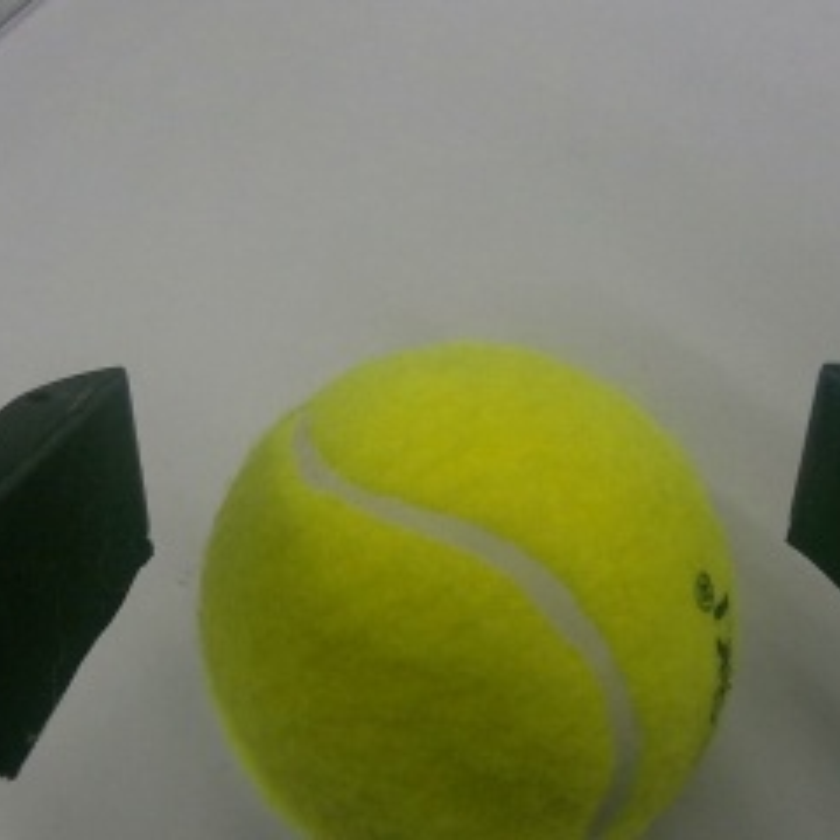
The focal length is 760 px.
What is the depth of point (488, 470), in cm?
7.3
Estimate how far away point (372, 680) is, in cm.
7.0
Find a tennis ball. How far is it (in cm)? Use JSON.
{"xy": [463, 596], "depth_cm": 6.9}
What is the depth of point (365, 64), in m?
0.191
